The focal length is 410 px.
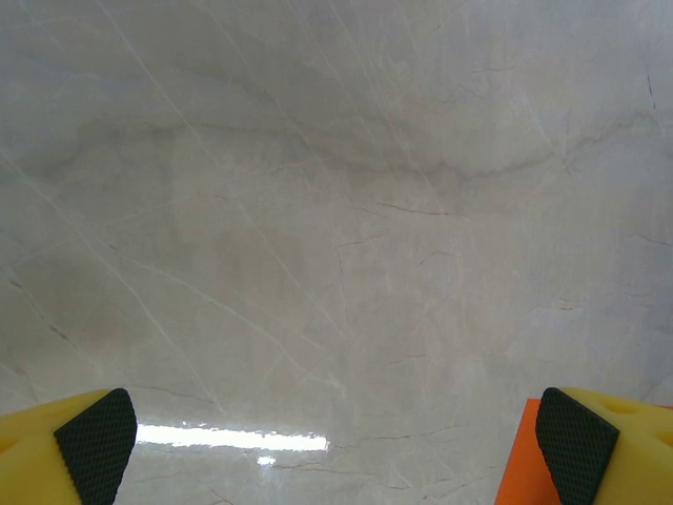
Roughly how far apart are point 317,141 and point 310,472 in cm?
11.6

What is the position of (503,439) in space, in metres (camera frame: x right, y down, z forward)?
(0.083, 0.089, 0.197)

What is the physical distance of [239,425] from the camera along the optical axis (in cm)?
13.2

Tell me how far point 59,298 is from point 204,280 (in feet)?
0.118

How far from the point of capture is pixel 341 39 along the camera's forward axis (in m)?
0.124

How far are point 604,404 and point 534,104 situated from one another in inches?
5.05

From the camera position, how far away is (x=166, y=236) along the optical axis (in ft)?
0.367

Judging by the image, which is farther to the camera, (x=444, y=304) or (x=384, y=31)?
(x=444, y=304)

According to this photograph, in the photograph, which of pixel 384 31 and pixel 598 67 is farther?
pixel 598 67

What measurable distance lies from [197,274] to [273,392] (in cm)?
4.8

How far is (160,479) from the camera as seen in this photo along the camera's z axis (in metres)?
0.123

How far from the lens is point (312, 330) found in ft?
0.453

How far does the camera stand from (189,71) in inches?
4.21

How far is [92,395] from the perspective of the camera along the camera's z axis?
0.083 metres

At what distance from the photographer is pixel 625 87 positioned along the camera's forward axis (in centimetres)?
19.0

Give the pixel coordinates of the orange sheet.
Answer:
(515, 473)

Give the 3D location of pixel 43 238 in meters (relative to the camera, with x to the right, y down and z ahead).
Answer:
(-0.070, -0.004, 0.099)

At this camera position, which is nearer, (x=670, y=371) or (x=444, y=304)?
(x=444, y=304)
